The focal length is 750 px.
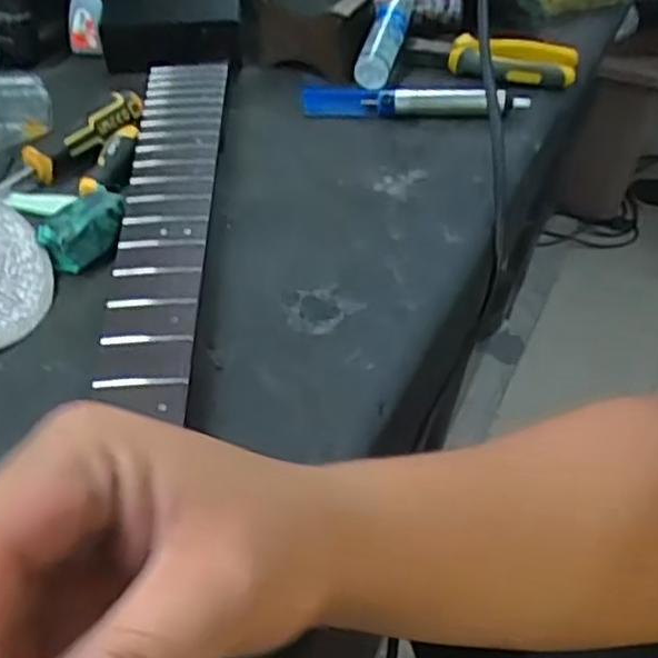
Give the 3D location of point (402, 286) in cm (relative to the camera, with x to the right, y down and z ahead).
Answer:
(4.7, -2.6, 48.0)

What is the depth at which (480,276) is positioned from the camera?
51.9 centimetres

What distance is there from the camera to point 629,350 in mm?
1629

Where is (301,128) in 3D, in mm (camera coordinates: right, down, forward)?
(-22, -157, 618)

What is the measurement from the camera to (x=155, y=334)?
408 mm

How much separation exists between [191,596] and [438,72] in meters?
0.601

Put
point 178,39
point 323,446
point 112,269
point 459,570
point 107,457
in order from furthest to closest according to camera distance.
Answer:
1. point 178,39
2. point 112,269
3. point 323,446
4. point 459,570
5. point 107,457

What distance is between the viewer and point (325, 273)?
0.482 m

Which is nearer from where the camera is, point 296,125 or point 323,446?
point 323,446

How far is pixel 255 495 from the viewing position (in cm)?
21.2

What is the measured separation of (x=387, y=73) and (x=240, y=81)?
0.130m

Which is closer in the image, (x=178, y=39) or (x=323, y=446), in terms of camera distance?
(x=323, y=446)

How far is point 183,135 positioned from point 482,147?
0.226 m

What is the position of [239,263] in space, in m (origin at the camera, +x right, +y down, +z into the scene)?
(-0.057, -0.040, 0.482)

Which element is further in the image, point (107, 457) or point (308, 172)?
point (308, 172)

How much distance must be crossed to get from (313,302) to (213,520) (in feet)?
0.919

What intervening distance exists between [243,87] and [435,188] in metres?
0.222

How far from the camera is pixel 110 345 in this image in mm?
402

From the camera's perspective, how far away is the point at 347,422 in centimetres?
39.8

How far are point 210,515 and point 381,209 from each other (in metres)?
0.379

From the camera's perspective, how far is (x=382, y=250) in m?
0.509

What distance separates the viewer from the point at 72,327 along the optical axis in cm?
43.1

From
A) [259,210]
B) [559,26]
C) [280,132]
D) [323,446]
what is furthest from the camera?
[559,26]
